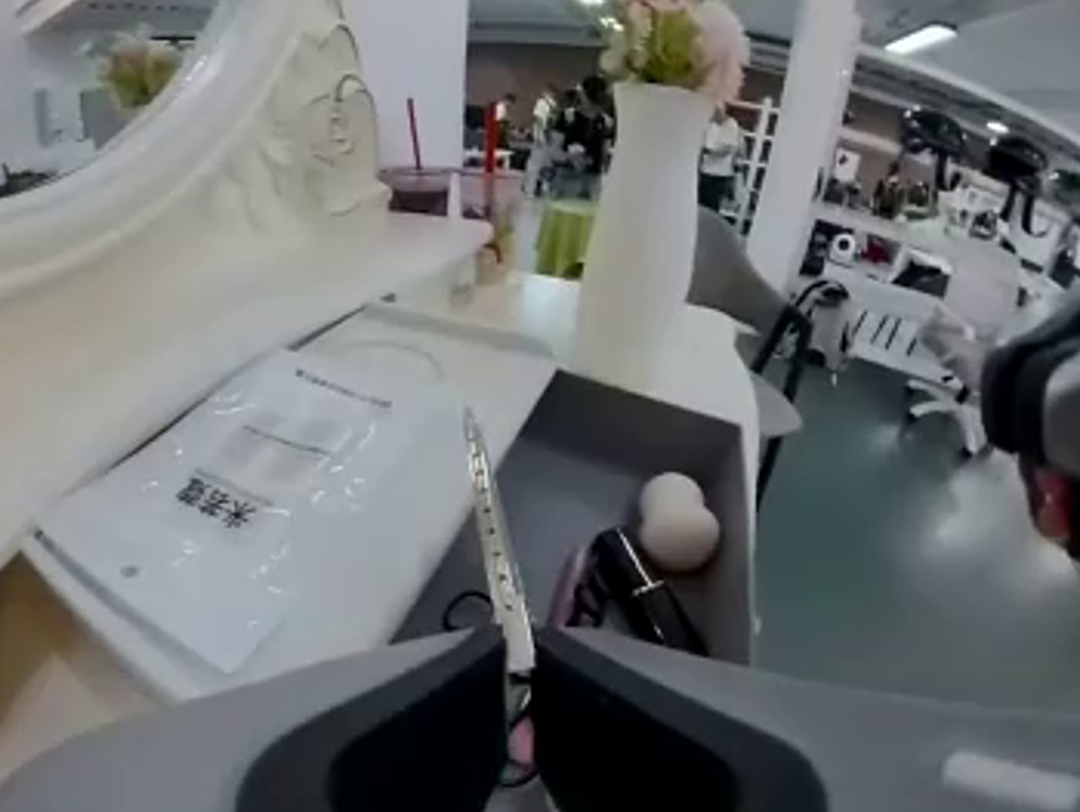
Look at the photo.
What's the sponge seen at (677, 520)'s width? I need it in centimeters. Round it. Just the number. 4
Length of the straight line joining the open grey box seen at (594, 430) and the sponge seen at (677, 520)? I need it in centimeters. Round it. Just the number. 9
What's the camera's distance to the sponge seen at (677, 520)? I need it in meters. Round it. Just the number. 0.22
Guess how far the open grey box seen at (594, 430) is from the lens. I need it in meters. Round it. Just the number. 0.30
